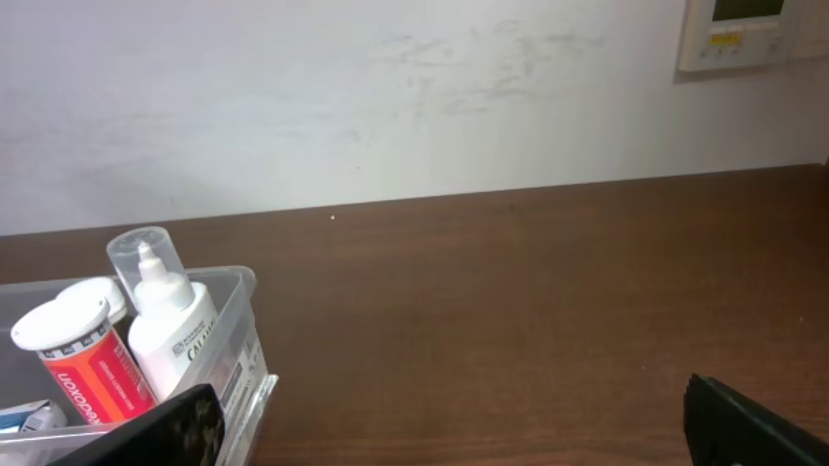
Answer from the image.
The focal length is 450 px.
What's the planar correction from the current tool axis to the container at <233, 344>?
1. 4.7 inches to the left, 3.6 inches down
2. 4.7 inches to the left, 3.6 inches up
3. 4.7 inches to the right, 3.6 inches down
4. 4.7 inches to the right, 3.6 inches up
1.
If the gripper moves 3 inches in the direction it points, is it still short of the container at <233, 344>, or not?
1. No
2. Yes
2.
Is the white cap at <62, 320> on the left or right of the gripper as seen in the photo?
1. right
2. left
2.
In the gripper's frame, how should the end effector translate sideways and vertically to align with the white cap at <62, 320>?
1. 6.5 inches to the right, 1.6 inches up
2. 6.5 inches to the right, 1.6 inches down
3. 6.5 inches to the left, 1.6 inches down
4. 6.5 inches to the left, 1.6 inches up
3.
